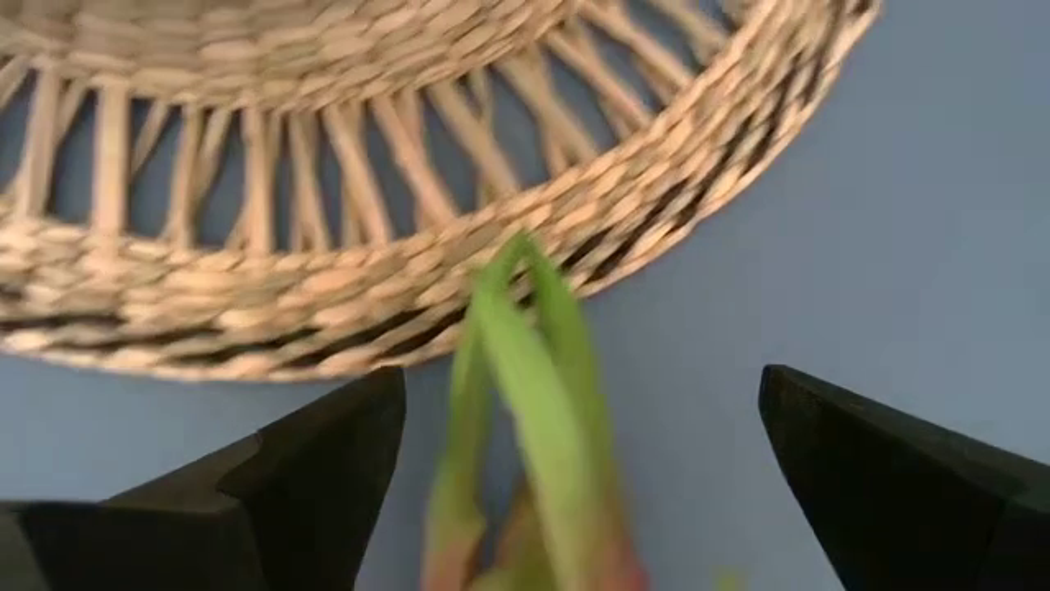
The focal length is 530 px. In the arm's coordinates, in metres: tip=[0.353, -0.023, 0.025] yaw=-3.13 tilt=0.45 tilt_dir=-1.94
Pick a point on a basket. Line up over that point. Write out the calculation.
Basket: pixel (307, 99)
Where the gripper would land: (578, 392)
Offset right in the picture ≈ -0.061 m
Offset up in the picture ≈ 0.070 m
Picture right, in the arm's axes = (cos(yaw), sin(yaw)) = (cos(-3.13), sin(-3.13)) = (-1.000, -0.012)
Picture up, in the arm's axes = (-sin(yaw), cos(yaw)) = (0.012, -1.000)
Move = offset right × picture right + offset up × picture up = -0.061 × (-1.000, -0.012) + 0.070 × (0.012, -1.000) = (0.062, -0.069) m
Target = tip + move = (0.353, -0.023) + (0.062, -0.069) = (0.415, -0.092) m
Distance to move = √(0.062² + (-0.069)²) = 0.093 m
Already lined up (within 0.02 m)? 0.093 ≥ 0.02, so no
